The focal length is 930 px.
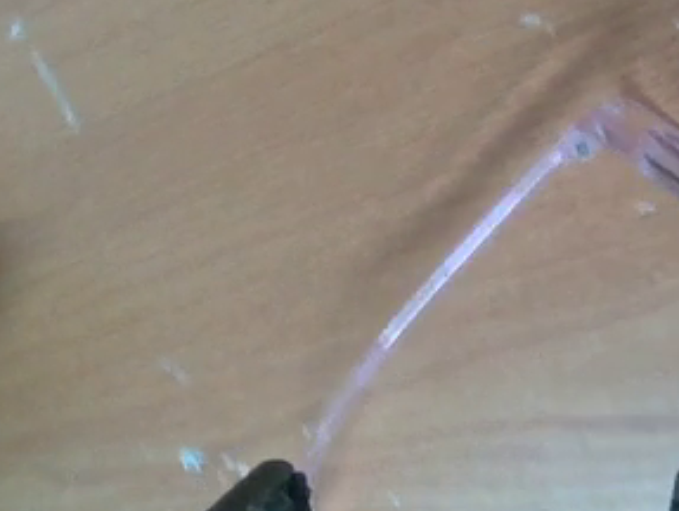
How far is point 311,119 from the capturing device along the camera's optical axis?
0.221 meters

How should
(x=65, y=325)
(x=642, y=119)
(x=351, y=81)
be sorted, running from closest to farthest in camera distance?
(x=642, y=119)
(x=351, y=81)
(x=65, y=325)

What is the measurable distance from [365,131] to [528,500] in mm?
96

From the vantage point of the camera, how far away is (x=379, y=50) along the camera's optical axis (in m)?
0.209

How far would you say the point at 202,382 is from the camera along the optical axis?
0.256 m

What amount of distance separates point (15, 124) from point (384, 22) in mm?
113

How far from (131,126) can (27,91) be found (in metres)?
0.034

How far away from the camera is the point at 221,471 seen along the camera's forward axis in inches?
10.29

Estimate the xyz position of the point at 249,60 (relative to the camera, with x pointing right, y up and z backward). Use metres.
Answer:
(-0.021, 0.047, -0.225)

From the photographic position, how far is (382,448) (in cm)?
23.6

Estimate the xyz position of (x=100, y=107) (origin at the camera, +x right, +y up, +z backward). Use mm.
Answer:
(-61, 39, -248)

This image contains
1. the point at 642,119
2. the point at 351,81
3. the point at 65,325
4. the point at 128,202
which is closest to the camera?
the point at 642,119

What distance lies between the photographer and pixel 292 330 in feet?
0.784

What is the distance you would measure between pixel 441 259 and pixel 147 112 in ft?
0.279

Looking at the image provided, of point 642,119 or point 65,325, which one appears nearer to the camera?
point 642,119

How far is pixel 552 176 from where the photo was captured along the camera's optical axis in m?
0.198

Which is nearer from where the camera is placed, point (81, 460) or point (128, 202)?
point (128, 202)

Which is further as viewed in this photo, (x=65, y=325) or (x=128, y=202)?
(x=65, y=325)

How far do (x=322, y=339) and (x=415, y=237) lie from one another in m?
0.038

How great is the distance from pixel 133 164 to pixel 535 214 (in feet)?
0.353

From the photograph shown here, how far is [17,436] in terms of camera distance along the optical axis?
0.959 feet

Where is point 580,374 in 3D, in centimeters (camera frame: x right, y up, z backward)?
(5.5, -2.7, -20.7)

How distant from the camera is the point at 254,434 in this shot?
25.3cm
